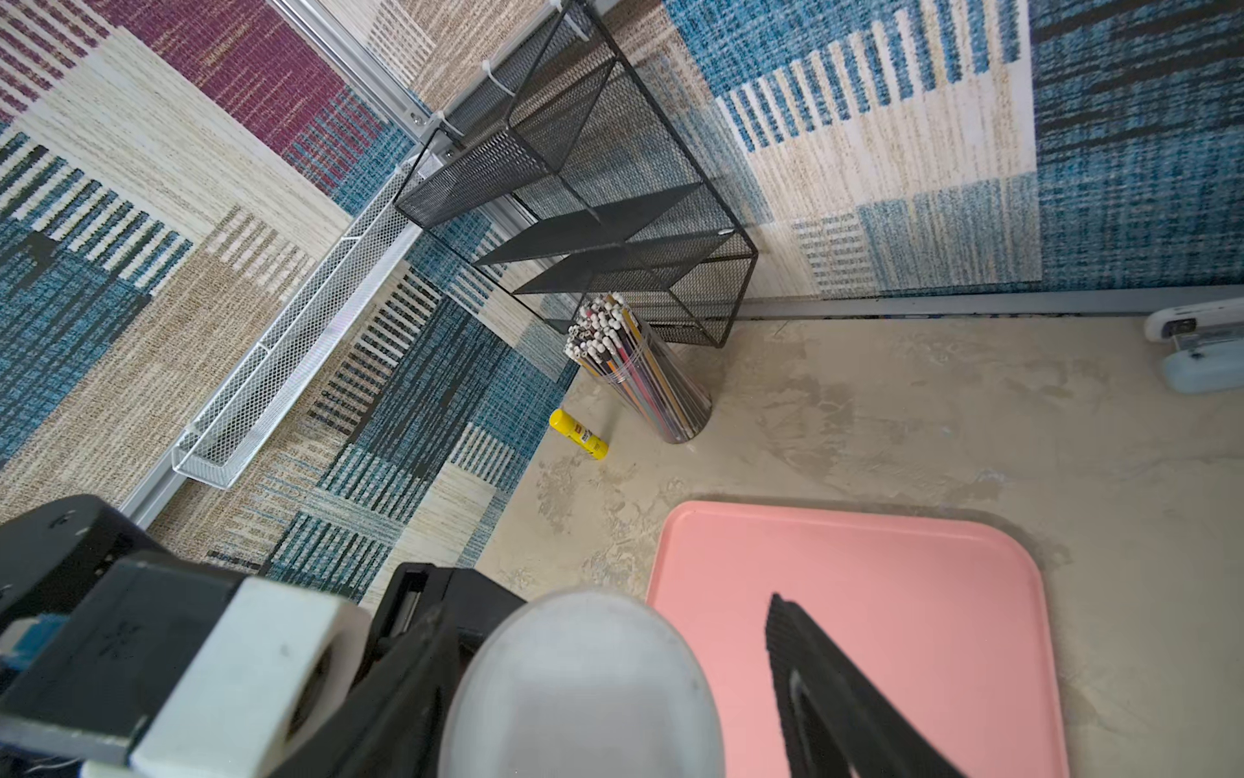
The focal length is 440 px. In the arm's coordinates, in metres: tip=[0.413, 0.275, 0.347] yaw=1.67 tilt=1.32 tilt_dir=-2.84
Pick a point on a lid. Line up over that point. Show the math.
Lid: pixel (580, 692)
Going straight down, the gripper lands at: (617, 634)
Offset right in the image ≈ -0.009 m
Offset up in the image ≈ -0.009 m
Image right, in the arm's axes = (cos(yaw), sin(yaw)) = (cos(1.67), sin(1.67)) = (-0.099, 0.995)
Image up, in the arm's axes = (-sin(yaw), cos(yaw)) = (-0.995, -0.099)
Move = offset right × image right + offset up × image up = -0.009 × (-0.099, 0.995) + (-0.009) × (-0.995, -0.099) = (0.010, -0.008) m
Goal = tip + move = (0.413, 0.275) + (0.010, -0.008) = (0.423, 0.267) m
Length of the move = √(0.010² + (-0.008)²) = 0.013 m
Lined up before the move (within 0.02 m)? 0.013 < 0.02, so yes
